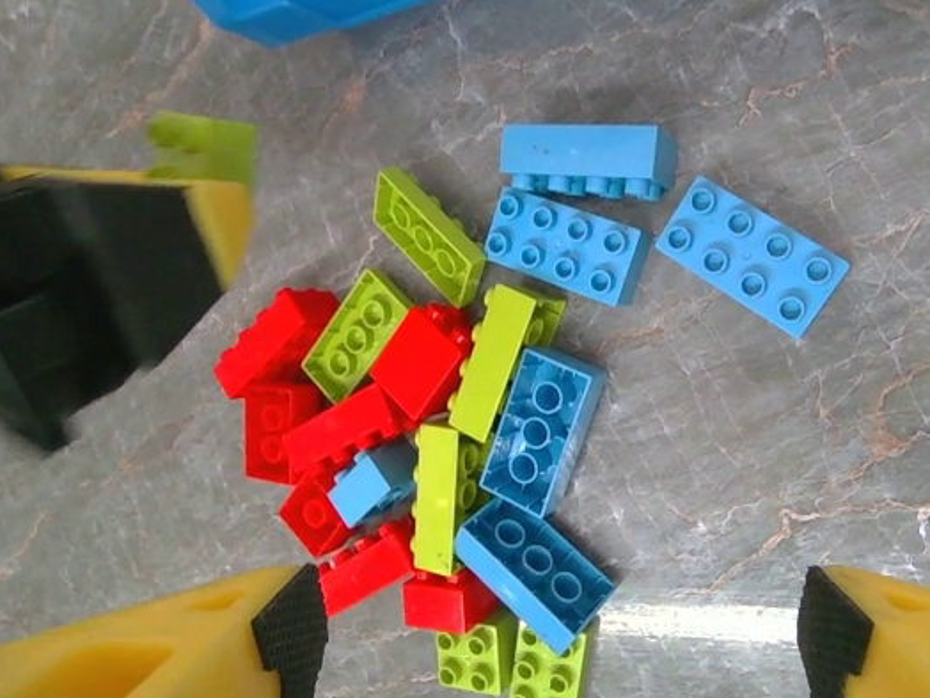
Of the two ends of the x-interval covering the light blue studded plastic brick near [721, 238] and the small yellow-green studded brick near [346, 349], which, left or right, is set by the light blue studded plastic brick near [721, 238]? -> Right
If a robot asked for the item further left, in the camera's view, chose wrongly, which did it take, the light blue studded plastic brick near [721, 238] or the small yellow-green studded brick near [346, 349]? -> The light blue studded plastic brick
